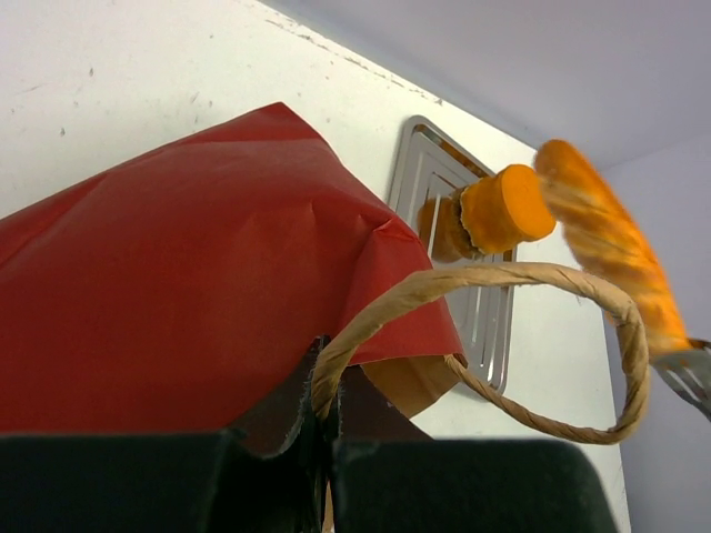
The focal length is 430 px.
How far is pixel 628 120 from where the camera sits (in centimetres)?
75.4

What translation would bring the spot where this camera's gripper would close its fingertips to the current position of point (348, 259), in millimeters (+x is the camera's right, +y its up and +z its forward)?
(3, 29, 18)

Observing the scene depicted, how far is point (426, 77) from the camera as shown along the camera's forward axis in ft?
2.091

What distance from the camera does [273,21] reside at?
49.1cm

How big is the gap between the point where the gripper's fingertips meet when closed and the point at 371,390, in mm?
51

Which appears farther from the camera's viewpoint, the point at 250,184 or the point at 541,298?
the point at 541,298

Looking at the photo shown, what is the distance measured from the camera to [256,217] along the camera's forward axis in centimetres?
17.1

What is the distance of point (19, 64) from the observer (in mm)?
331

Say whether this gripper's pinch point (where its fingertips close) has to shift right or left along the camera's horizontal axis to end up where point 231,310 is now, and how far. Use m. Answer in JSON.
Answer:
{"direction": "left", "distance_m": 0.039}

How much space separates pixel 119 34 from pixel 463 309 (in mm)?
491

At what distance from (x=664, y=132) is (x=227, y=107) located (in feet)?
2.573

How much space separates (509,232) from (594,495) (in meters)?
0.576

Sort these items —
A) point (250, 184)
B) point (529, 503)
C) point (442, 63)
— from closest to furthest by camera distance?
1. point (529, 503)
2. point (250, 184)
3. point (442, 63)

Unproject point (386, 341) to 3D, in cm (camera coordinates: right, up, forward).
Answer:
(0.7, -2.1, 12.8)

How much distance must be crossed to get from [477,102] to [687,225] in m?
0.464

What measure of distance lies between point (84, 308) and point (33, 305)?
18 mm

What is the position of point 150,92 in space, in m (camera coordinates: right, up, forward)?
(-0.192, 0.161, 0.389)

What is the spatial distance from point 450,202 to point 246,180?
0.471 m

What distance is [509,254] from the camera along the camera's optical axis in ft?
2.220

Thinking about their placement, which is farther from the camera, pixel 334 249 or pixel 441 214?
pixel 441 214

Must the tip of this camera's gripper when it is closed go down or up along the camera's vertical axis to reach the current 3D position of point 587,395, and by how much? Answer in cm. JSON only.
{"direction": "down", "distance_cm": 19.6}

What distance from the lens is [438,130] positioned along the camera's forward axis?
0.620m

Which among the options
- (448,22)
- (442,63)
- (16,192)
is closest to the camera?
(16,192)

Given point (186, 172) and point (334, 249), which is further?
point (186, 172)

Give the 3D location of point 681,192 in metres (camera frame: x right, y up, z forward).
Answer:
(0.600, 0.146, 0.806)

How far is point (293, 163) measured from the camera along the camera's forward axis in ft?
0.685

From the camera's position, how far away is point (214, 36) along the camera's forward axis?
44.1 centimetres
